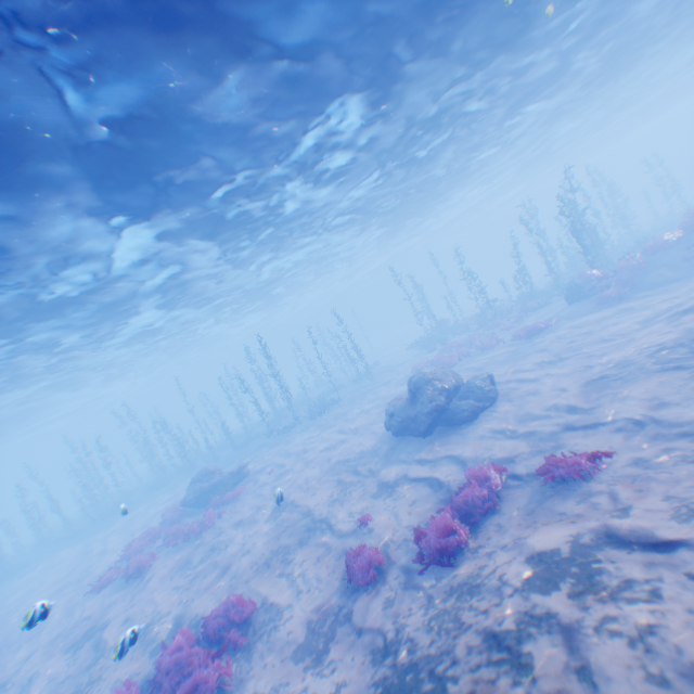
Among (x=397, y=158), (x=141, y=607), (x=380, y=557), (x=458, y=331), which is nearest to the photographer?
(x=380, y=557)

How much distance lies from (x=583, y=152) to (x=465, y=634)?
226 ft

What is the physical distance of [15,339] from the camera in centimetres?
1800

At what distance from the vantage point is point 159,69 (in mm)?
7828

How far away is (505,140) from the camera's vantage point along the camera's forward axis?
26.6 m

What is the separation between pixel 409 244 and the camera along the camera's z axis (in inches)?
2272

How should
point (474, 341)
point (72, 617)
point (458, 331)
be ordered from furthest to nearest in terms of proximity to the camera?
point (458, 331) > point (474, 341) > point (72, 617)

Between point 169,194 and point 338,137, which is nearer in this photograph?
point 169,194

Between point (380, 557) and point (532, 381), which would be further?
point (532, 381)

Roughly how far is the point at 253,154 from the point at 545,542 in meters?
14.0

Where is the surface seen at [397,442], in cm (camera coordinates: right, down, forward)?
(223, 425, 1536)

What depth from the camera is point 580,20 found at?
14.8 meters

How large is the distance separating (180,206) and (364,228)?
2059 cm

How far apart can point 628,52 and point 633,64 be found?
410 cm

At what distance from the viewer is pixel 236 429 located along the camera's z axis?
4394cm

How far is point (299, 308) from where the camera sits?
70.2 metres

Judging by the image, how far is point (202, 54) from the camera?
26.1 feet

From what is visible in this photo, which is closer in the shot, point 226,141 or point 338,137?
point 226,141

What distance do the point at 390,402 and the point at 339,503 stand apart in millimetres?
5744

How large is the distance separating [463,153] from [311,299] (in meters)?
44.1

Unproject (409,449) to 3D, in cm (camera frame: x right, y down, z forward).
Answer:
(254, 418, 1414)

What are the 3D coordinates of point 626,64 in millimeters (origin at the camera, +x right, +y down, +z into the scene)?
(18709, -18927, 23250)

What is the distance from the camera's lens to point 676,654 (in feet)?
10.7
